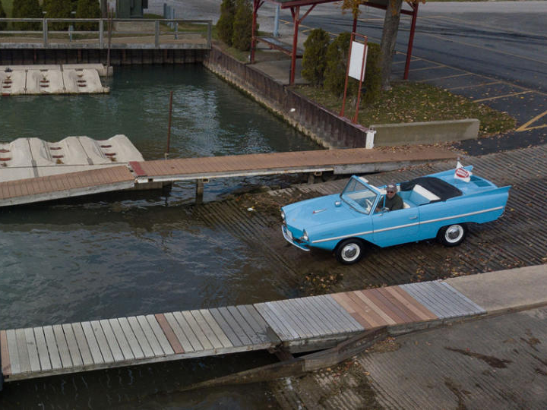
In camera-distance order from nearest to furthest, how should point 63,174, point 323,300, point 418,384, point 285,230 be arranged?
point 418,384 → point 323,300 → point 285,230 → point 63,174

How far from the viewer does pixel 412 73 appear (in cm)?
2836

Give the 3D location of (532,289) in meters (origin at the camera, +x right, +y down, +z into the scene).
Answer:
(4.94, 1.62, 12.33)

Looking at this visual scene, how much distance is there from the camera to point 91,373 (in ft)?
35.4

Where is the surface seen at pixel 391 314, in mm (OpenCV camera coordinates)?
(2117, 1968, 11547)

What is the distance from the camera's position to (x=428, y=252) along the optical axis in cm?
1452

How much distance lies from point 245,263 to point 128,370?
173 inches

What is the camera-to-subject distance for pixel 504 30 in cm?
4002

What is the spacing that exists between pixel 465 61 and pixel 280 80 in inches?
355

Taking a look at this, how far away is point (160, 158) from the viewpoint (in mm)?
21666

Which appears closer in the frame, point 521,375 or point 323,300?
point 521,375

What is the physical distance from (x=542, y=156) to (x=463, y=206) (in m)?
5.96

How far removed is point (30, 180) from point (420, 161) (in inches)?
440

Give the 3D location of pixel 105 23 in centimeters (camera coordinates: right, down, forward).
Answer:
(-946, -1022, 3596)

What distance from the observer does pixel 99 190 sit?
55.8 ft

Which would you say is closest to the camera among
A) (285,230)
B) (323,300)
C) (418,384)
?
(418,384)

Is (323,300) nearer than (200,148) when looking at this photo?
Yes

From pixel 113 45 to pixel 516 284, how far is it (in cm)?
2777

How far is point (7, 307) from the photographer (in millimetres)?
12520

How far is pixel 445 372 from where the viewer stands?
398 inches

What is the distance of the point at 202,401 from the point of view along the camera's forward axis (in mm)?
10079

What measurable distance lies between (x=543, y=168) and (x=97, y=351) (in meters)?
13.4

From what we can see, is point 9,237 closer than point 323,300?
No
